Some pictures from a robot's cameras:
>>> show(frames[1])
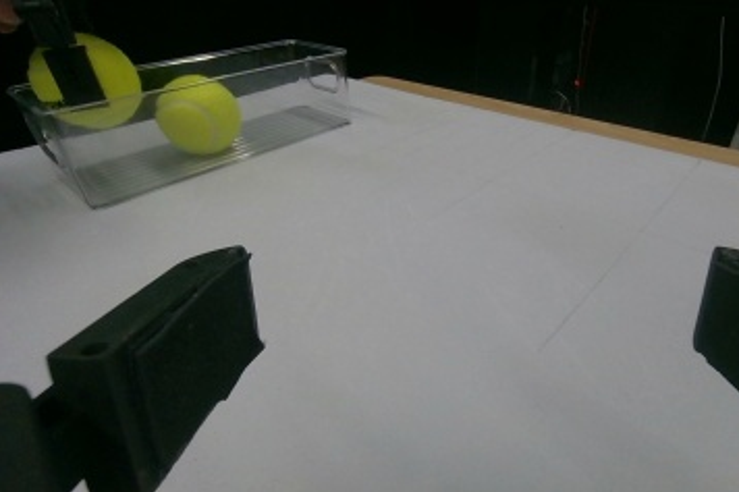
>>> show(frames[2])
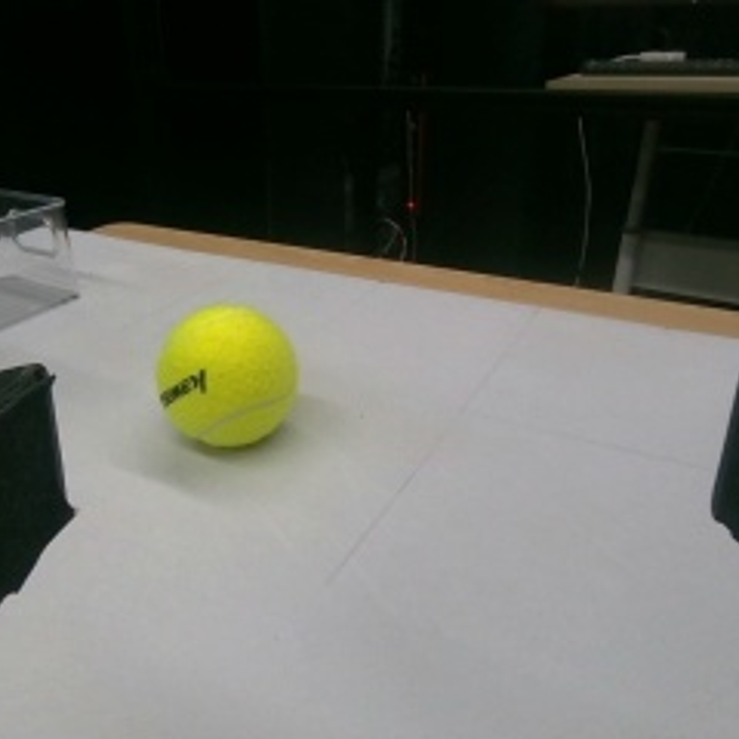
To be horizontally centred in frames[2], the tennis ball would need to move right.
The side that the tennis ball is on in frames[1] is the left.
